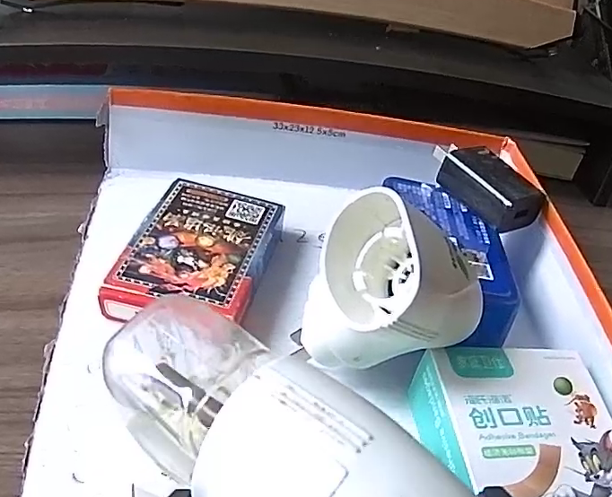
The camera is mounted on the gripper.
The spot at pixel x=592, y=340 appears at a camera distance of 26.7 centimetres.
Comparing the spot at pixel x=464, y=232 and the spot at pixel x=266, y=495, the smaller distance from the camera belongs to the spot at pixel x=266, y=495.
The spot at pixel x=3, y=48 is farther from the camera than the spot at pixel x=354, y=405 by 19.6 centimetres.
